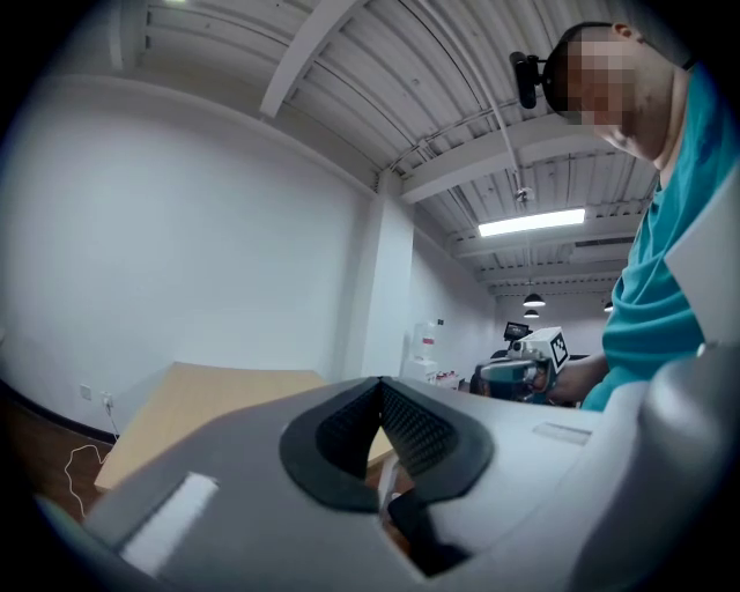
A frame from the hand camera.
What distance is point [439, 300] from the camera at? 268.4cm
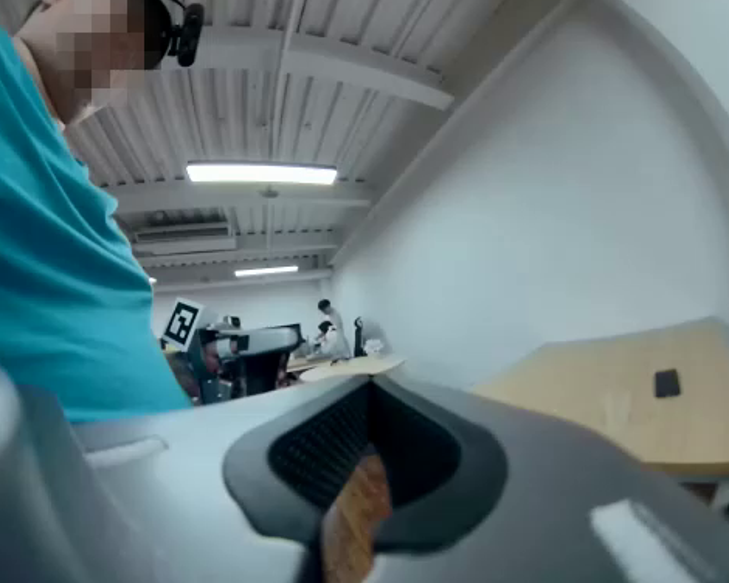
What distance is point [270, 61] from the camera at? 95.8cm
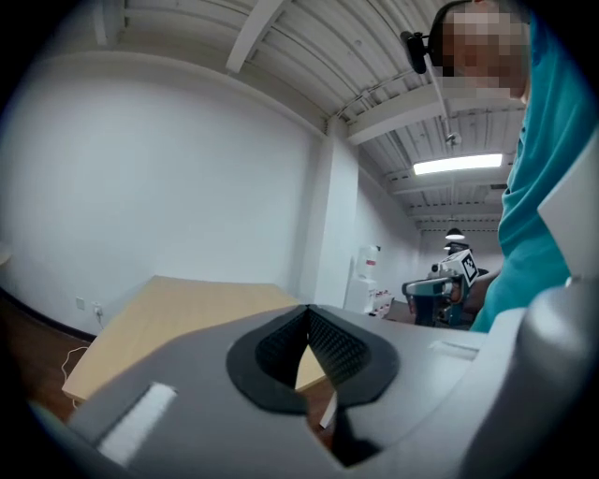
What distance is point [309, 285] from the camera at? 132.0cm
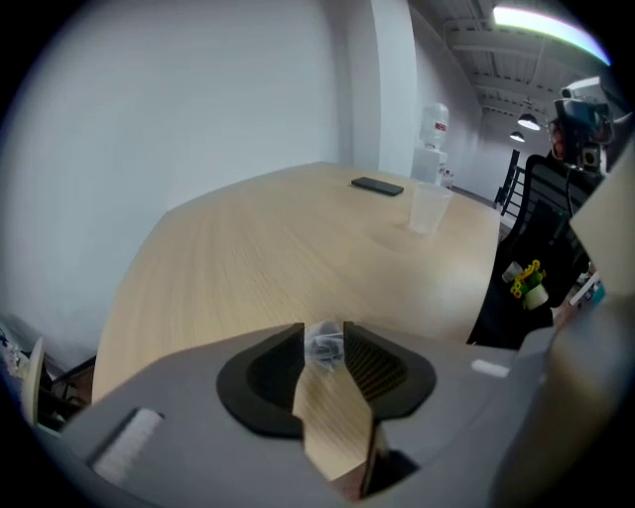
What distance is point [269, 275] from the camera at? 19.5cm
